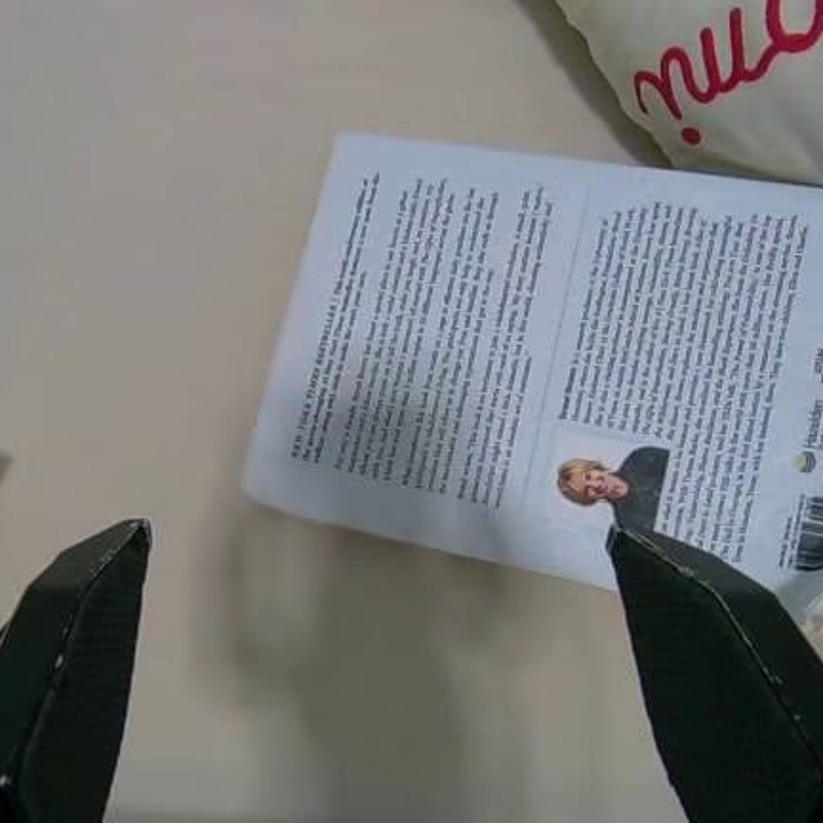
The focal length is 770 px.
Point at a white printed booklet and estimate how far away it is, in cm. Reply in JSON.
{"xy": [585, 374], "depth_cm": 23.8}
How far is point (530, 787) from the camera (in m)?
0.24
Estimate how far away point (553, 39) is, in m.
0.28
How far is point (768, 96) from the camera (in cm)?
21.1
